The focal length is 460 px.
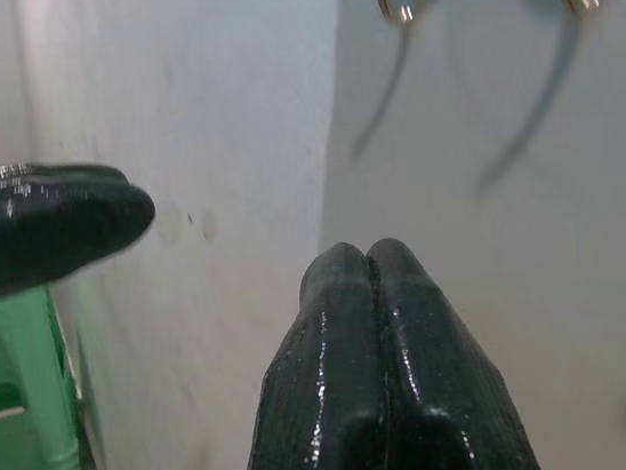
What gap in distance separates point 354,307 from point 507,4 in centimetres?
10.2

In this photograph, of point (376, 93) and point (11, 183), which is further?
point (376, 93)

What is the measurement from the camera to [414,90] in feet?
0.512

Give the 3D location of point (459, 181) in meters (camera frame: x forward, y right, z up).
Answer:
(0.144, 0.046, 0.017)

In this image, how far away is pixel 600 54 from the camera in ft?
0.343

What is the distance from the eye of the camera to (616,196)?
10.5 centimetres

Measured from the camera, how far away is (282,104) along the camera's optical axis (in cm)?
23.6

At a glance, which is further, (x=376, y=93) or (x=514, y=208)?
(x=376, y=93)

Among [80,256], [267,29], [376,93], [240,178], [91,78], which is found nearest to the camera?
[80,256]

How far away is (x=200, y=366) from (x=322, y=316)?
14.17 inches

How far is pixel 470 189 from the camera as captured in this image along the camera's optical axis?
0.141 metres

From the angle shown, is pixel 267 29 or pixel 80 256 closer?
pixel 80 256

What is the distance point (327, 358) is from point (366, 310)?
1.1 cm

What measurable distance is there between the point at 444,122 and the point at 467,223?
0.033m

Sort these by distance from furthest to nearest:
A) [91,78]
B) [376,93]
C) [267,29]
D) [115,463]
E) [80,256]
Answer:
[115,463] → [91,78] → [267,29] → [376,93] → [80,256]

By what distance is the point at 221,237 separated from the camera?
12.90 inches

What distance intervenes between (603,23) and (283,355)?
0.104 metres

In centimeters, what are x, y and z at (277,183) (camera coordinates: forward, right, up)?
(25.0, -1.9, 2.8)

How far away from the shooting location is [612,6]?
101 millimetres

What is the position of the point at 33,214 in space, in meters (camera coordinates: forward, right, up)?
(0.125, -0.073, 0.005)

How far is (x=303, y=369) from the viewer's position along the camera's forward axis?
6.2 cm

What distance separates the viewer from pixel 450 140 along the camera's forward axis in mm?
145
